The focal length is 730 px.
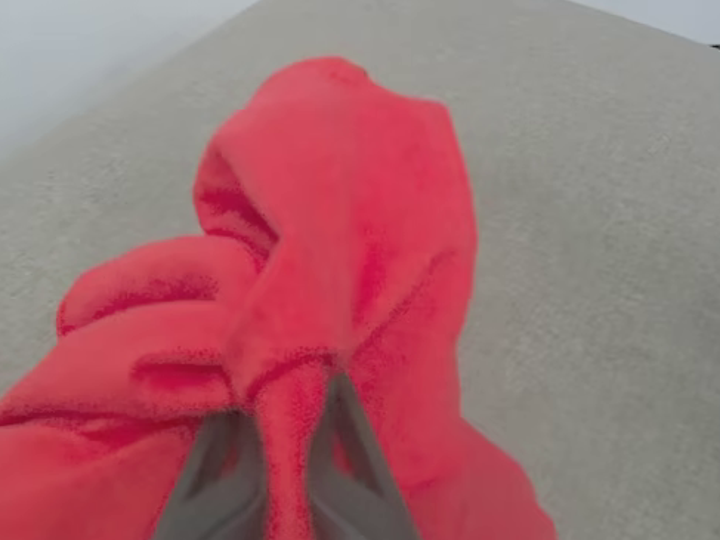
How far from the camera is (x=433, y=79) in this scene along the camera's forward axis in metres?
0.45

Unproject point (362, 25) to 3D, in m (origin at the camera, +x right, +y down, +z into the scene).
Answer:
(0.001, -0.165, 0.510)

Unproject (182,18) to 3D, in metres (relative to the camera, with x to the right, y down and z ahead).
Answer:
(-0.152, -0.213, 0.625)

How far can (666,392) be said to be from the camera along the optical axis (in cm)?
28.4

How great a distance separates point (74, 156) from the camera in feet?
1.20

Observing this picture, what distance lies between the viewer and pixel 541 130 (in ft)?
1.37

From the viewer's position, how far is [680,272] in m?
0.34

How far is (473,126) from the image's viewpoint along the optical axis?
413mm

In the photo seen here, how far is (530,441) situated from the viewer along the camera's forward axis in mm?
256

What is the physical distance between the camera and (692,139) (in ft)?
1.44

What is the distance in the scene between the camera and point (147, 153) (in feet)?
1.21

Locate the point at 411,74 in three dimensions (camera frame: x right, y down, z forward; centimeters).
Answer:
(3.0, -11.7, 45.4)
